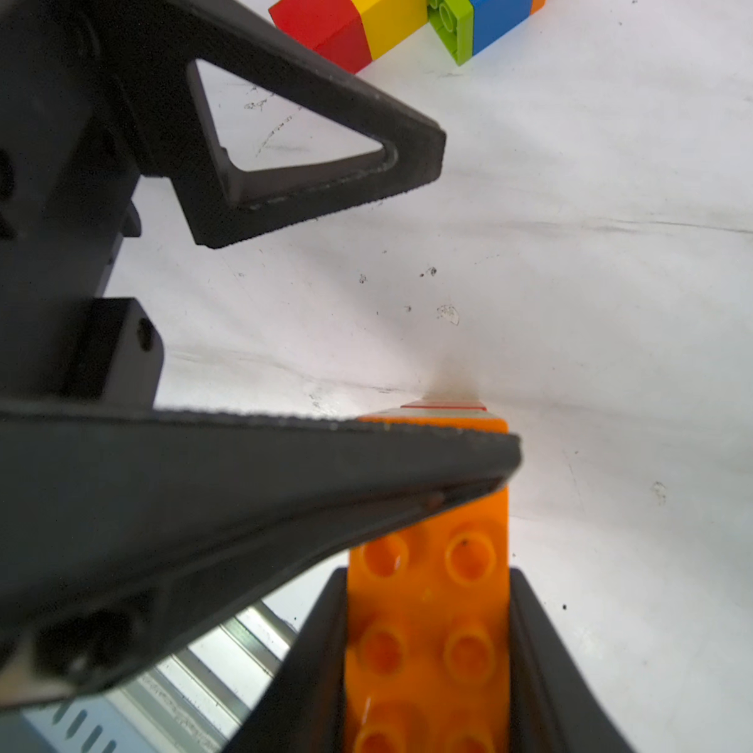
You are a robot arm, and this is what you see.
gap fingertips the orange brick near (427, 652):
2.1 centimeters
